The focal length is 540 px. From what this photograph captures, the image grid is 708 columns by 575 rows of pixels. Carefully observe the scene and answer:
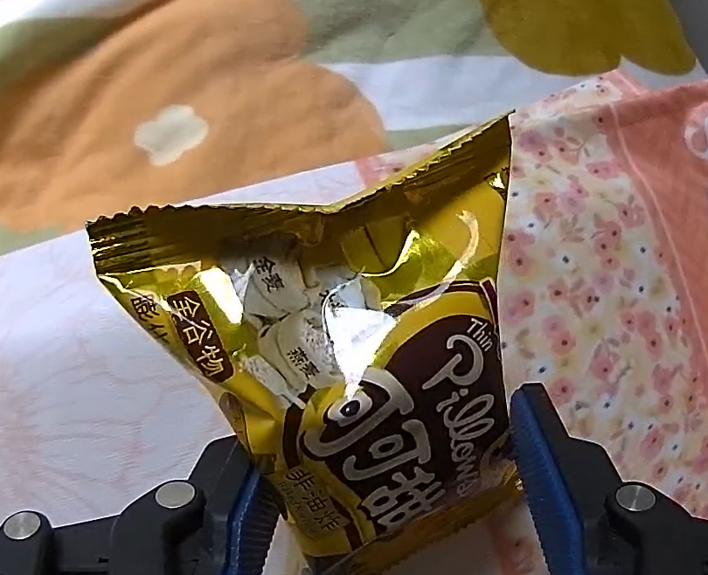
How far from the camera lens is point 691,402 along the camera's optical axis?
171 mm

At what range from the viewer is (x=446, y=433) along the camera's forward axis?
0.09 meters

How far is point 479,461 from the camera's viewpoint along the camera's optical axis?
0.10 meters

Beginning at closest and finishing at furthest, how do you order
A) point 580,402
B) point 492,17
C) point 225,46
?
point 580,402 < point 225,46 < point 492,17

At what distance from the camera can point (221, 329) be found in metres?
0.08

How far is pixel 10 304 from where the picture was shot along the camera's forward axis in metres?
0.14

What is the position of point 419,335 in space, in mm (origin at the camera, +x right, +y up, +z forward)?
(11, -8, 89)

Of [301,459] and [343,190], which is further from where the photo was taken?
[343,190]

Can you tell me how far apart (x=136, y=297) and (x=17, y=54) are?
345mm

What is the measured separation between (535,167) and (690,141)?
8.1cm

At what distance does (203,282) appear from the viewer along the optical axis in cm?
8.4

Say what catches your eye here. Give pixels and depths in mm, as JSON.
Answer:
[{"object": "floral cloth", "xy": [662, 284], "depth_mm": 179}, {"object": "gold snack bag", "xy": [336, 354], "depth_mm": 86}]

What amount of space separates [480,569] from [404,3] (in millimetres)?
407

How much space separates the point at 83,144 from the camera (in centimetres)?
33.0

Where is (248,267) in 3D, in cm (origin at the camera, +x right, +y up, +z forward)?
(-1.7, 0.3, 8.6)

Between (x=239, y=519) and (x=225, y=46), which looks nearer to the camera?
(x=239, y=519)

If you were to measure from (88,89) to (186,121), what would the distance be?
0.08 meters

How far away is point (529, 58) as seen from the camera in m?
0.41
